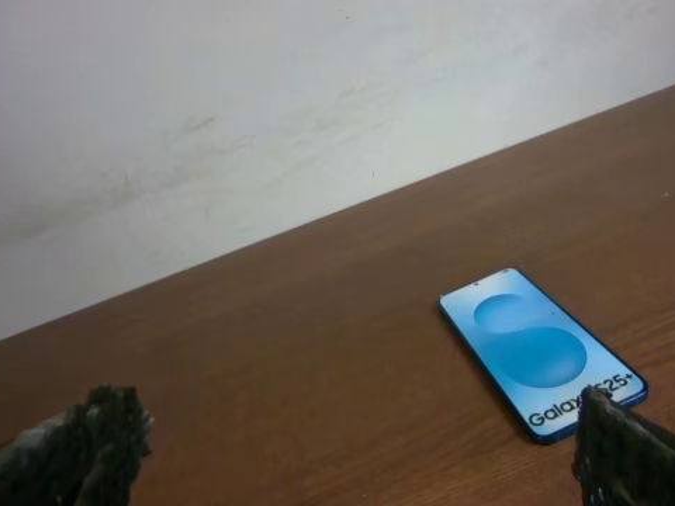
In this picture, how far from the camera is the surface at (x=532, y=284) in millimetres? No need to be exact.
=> approximately 359 mm
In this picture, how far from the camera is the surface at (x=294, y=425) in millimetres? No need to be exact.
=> approximately 331 mm
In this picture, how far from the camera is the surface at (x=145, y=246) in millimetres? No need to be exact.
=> approximately 620 mm
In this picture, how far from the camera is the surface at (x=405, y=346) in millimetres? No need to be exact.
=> approximately 362 mm
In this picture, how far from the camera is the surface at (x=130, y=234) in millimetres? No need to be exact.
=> approximately 609 mm
